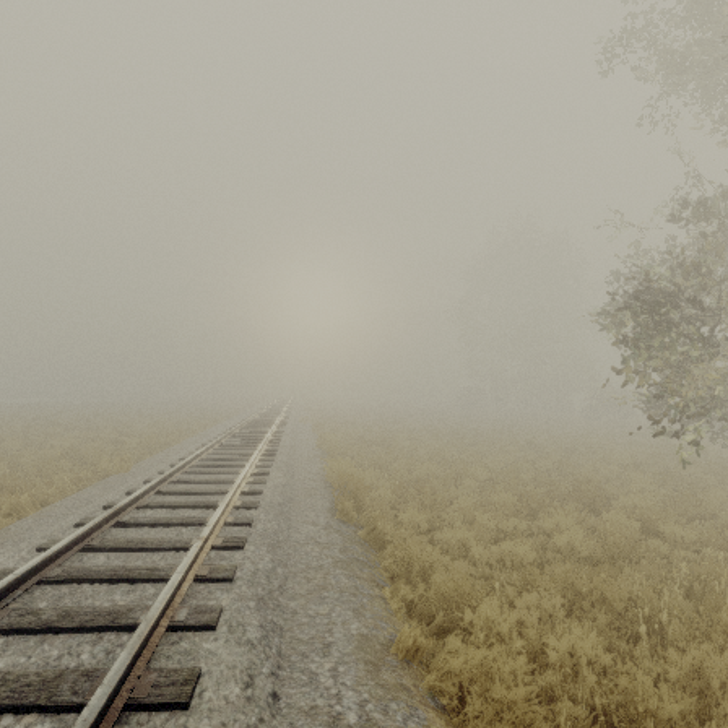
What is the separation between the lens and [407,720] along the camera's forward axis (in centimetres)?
365

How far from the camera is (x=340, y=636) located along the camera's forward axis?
15.4ft

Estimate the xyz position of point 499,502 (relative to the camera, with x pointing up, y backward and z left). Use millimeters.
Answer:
(-2876, -10752, -2771)

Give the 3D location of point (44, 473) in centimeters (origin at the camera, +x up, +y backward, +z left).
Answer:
(-274, -1262, 794)

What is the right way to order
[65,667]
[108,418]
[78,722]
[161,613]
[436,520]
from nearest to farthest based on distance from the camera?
[78,722] < [65,667] < [161,613] < [436,520] < [108,418]

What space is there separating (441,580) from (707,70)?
15300 millimetres

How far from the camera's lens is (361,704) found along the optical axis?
12.2 feet

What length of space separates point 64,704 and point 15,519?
254 inches

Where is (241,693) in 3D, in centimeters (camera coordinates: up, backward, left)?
(-231, -358, 86)

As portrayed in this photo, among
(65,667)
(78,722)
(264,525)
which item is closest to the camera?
(78,722)

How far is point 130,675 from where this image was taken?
3.53 meters

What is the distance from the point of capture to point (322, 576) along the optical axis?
6167mm

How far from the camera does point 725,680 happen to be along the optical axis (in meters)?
4.24

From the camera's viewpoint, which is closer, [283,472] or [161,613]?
[161,613]

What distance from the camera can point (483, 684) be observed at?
13.8ft

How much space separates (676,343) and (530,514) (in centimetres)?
438

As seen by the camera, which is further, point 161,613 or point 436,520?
point 436,520

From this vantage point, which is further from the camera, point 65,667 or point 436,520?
point 436,520

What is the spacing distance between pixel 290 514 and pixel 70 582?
4.13 m

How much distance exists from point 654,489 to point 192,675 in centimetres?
1282

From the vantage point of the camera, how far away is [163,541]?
259 inches
